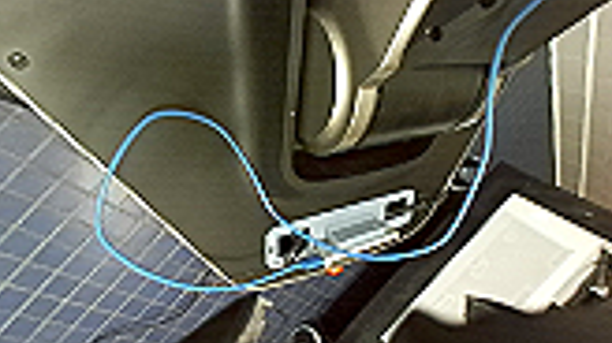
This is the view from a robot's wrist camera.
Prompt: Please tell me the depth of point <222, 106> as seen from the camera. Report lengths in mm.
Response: 280 mm, roughly.

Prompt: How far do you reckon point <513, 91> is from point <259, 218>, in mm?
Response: Just about 1155 mm.

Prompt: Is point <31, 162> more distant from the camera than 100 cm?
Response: no

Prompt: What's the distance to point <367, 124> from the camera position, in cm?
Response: Roughly 25.3 cm.

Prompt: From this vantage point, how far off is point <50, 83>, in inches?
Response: Depth: 8.4 in.

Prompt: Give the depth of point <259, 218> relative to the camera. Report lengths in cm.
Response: Roughly 33.9 cm from the viewpoint.

